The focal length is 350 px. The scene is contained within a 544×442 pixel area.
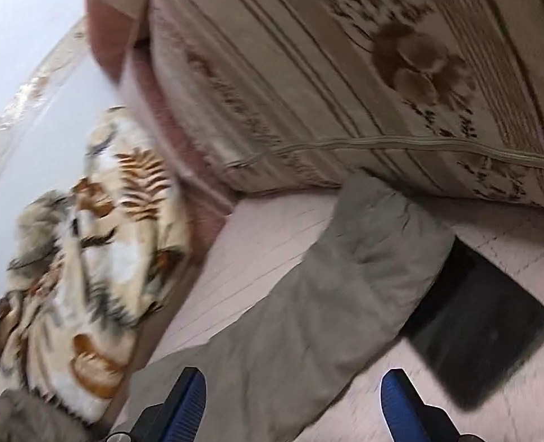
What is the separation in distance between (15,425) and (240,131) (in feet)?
2.099

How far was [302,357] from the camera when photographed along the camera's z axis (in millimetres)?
257

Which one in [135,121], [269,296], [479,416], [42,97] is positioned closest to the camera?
[479,416]

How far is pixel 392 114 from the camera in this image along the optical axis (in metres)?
0.207

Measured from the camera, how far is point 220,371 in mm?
314

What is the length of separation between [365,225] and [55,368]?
1.998ft

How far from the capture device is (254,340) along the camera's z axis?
31.8 centimetres

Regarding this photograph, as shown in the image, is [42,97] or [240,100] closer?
[240,100]

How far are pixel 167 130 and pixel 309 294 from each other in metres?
0.438

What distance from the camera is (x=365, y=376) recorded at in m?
0.222

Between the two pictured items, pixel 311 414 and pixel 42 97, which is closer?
pixel 311 414

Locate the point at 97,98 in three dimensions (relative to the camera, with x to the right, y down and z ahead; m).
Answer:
(-0.454, -0.340, 0.787)

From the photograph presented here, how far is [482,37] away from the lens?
0.358 feet

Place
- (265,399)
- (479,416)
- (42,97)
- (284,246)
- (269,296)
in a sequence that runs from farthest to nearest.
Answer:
(42,97), (284,246), (269,296), (265,399), (479,416)

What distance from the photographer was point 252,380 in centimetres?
27.8

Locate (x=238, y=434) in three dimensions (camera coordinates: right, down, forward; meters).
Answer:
(-0.030, 0.171, 0.241)

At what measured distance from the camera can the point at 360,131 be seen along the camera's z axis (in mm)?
250

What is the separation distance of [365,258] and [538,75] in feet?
0.612

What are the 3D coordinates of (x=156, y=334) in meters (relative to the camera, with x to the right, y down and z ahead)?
(-0.204, 0.191, 0.558)

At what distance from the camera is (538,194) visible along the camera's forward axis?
0.151 metres

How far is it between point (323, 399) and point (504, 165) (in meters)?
0.198

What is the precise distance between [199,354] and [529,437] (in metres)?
0.321

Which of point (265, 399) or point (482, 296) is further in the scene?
point (265, 399)
